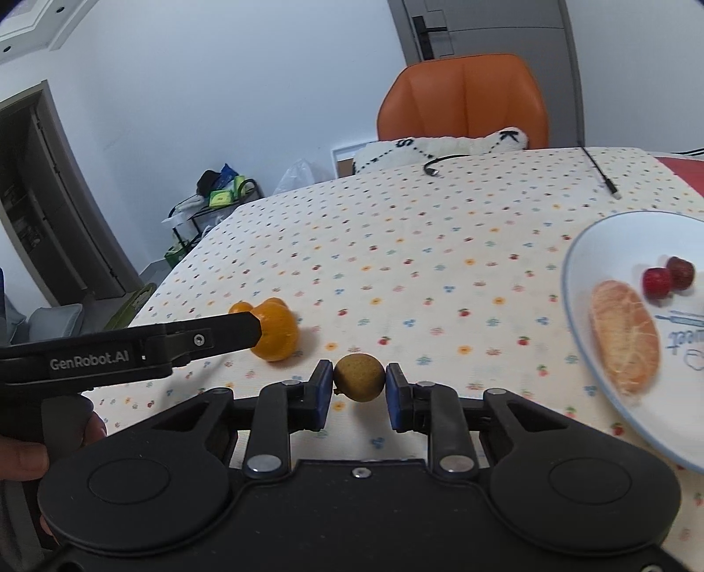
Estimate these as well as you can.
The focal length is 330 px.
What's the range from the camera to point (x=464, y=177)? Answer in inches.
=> 15.3
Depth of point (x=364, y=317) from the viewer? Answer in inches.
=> 9.3
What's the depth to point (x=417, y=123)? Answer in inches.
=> 32.7
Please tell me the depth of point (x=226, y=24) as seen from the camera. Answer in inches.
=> 48.4
